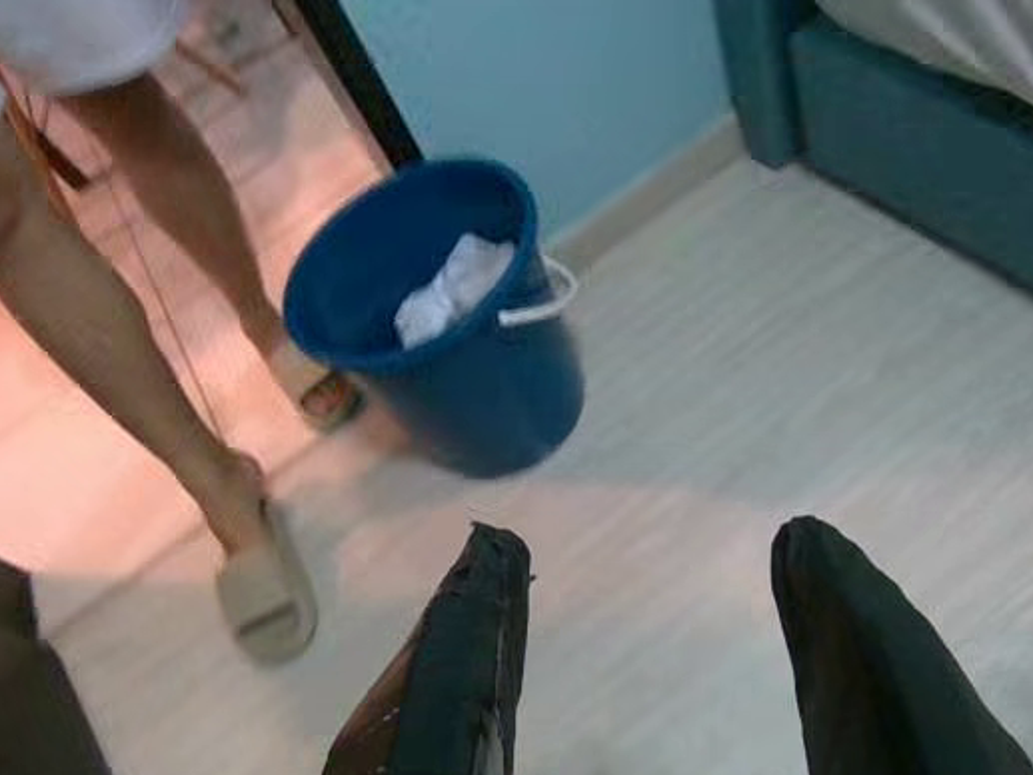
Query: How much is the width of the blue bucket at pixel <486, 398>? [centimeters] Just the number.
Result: 24
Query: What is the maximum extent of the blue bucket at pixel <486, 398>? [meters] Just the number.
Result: 0.34
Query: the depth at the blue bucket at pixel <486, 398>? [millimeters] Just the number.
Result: 866
